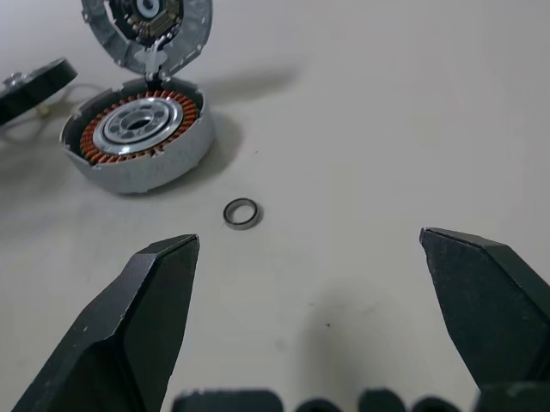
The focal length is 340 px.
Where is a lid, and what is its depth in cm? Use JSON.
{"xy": [153, 38], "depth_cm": 22.3}
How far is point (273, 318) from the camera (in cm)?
15.0
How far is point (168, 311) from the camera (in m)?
0.078
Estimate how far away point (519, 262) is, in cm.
7.2
